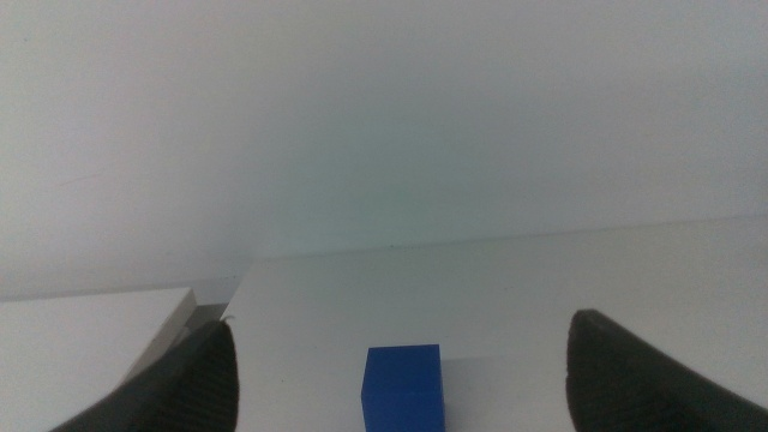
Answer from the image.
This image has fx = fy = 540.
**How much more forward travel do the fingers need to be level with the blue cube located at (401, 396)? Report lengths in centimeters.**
17.4 cm

